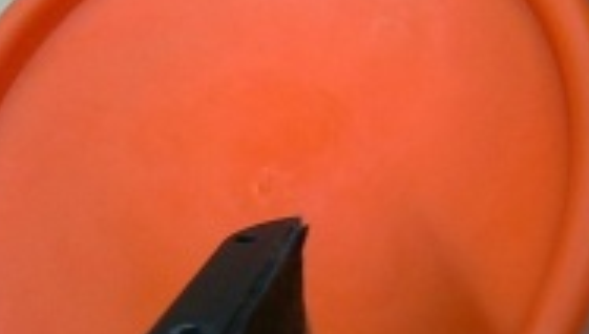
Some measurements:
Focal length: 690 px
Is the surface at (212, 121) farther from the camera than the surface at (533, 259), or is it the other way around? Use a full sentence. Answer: Out of the surface at (212, 121) and the surface at (533, 259), the one further from the camera is the surface at (212, 121).
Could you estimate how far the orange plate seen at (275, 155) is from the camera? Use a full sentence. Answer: From where the picture was taken, the orange plate seen at (275, 155) is about 15.1 cm away.
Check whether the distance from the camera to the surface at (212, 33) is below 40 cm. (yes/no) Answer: Yes.
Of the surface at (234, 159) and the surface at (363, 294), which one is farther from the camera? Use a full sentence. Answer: When the surface at (363, 294) and the surface at (234, 159) are compared by camera distance, the farther is the surface at (234, 159).
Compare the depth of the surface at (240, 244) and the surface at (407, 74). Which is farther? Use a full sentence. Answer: Of the two, the surface at (240, 244) and the surface at (407, 74), the farther is the surface at (407, 74).
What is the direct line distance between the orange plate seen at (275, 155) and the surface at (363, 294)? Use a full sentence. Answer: The direct distance between the orange plate seen at (275, 155) and the surface at (363, 294) works out to 3.7 cm.
